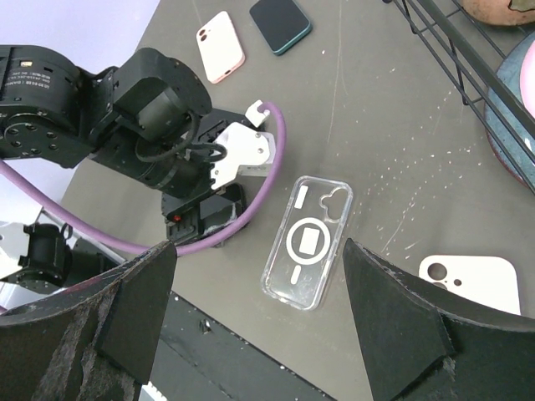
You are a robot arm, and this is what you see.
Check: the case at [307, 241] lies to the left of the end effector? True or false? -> False.
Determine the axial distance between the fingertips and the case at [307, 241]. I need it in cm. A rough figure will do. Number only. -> 13
